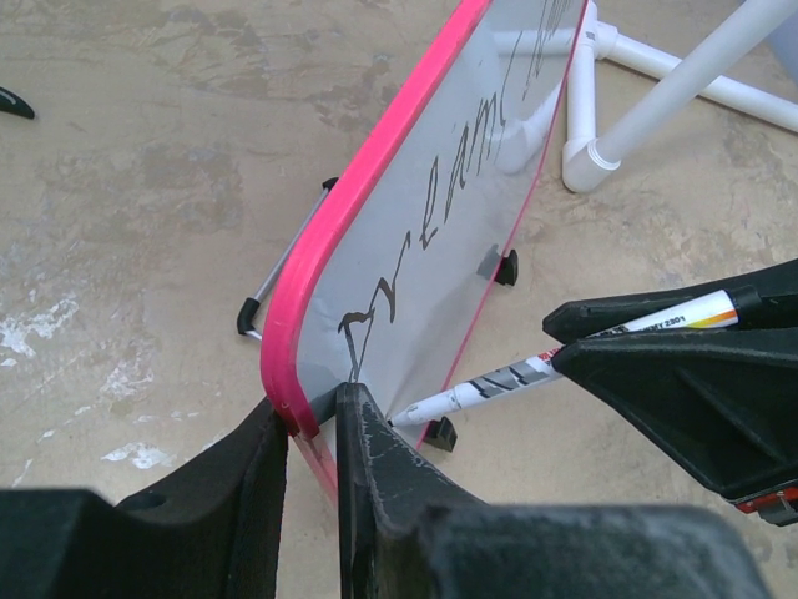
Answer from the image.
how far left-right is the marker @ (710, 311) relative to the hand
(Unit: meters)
right: 0.119 meters
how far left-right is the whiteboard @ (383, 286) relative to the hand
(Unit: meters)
right: 0.018 meters
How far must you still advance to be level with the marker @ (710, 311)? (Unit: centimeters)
2.7 centimeters
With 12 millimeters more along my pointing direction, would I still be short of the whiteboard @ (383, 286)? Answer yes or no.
yes
